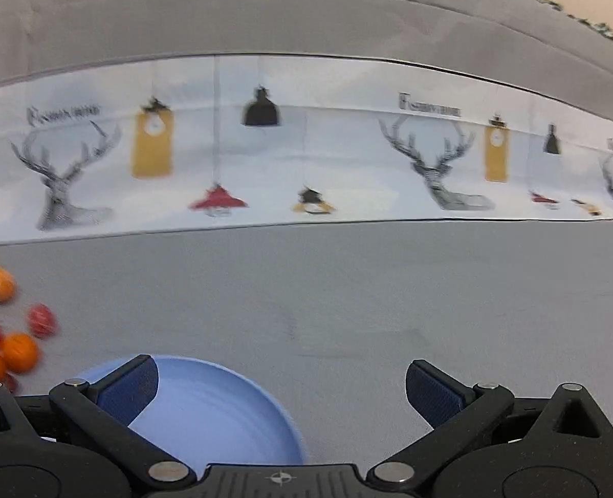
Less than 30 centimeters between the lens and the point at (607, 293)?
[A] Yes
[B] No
B
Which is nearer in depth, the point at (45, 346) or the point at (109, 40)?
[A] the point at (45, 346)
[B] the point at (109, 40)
A
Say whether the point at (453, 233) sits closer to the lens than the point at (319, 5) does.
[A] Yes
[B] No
B
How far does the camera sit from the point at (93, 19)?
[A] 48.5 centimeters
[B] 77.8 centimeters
A
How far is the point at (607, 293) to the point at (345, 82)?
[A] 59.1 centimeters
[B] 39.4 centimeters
A
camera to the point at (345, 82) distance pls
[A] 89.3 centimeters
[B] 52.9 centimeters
B
